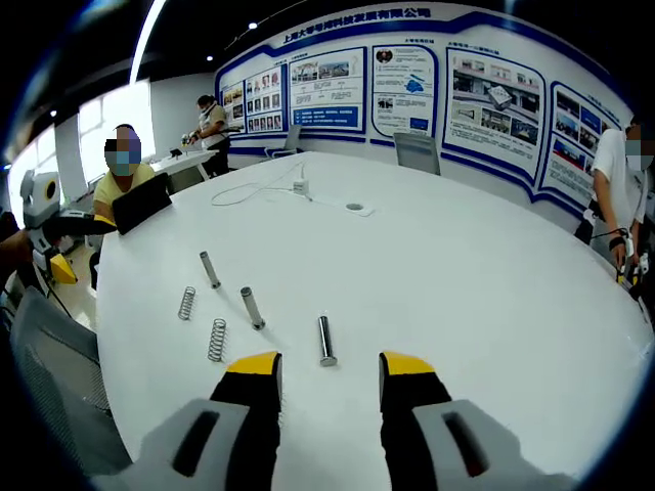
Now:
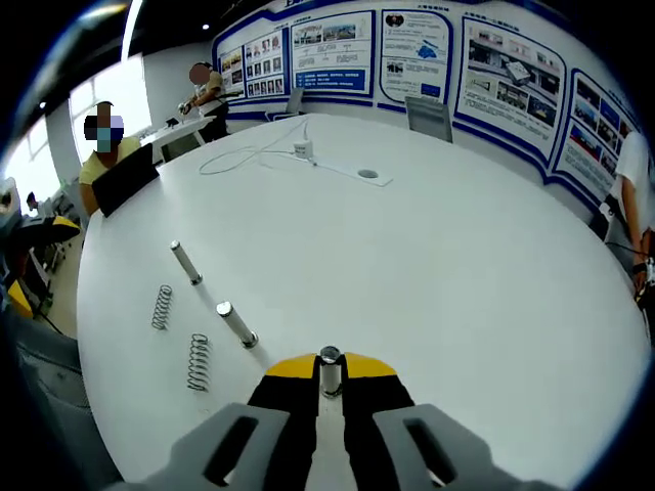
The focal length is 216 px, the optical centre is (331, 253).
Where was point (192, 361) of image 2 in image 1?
[213, 341]
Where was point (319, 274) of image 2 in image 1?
[314, 281]
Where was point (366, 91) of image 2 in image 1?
[360, 127]
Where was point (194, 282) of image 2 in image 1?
[214, 286]
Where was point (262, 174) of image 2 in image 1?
[267, 207]
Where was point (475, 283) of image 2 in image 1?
[440, 286]
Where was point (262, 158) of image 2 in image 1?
[266, 193]
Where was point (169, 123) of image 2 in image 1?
[173, 153]
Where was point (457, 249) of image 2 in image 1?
[427, 261]
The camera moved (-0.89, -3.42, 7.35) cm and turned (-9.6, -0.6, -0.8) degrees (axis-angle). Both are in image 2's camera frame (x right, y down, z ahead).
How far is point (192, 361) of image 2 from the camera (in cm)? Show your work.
Same point in image 1: (213, 341)
Lens distortion: too large to triangulate
Depth by eye ≈ 14.8 cm
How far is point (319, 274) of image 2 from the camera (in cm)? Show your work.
Same point in image 1: (314, 281)
Lens distortion: small
Corrected for the turn = (314, 281) rotated by (9.6, 0.6, 0.8) degrees = (316, 244)
Parallax in y = 244 - 274 = -30 px
Pixels from centre = 244 - 253 = -9 px
Depth = (focal length · move down - pixels from centre · move ahead) / parallax = (216 · (-3.42) - (-9) · 7.35) / (-30) = (-738.72 - (-66.15)) / (-30) = -672.57 / (-30) = 22.4 cm
